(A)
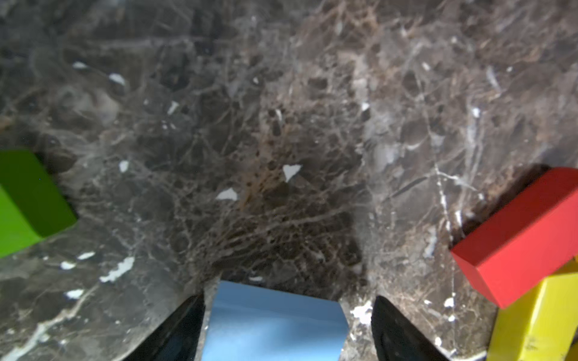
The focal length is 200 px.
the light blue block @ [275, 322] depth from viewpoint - 8 cm.
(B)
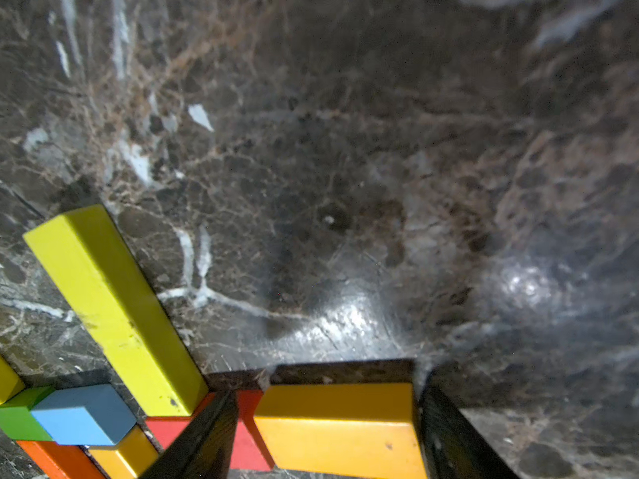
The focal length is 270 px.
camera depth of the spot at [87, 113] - 9 cm.
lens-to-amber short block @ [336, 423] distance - 9 cm.
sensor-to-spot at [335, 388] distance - 10 cm.
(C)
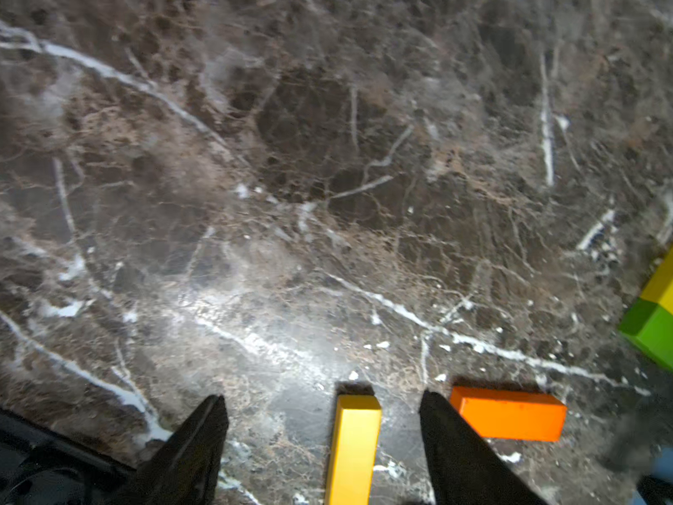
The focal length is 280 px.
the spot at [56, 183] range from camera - 16 cm.
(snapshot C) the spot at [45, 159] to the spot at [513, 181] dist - 30 cm.
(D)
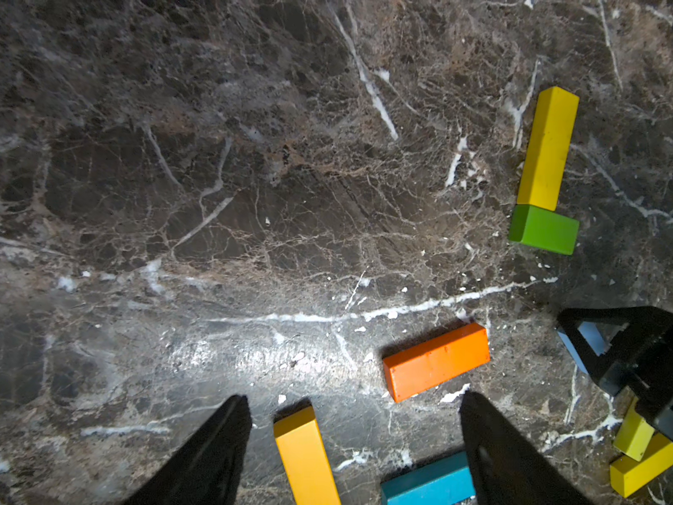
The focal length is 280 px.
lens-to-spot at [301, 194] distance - 19 cm.
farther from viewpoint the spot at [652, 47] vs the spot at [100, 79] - The spot at [652, 47].
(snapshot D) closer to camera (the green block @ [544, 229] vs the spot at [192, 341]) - The spot at [192, 341].
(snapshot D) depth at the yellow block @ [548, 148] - 22 cm.
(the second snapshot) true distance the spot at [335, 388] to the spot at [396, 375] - 2 cm.
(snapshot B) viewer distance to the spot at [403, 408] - 8 cm.
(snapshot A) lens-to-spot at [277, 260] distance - 9 cm.
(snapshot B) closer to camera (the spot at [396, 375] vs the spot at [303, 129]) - The spot at [303, 129].
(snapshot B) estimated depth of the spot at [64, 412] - 15 cm.
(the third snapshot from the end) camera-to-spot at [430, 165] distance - 7 cm.
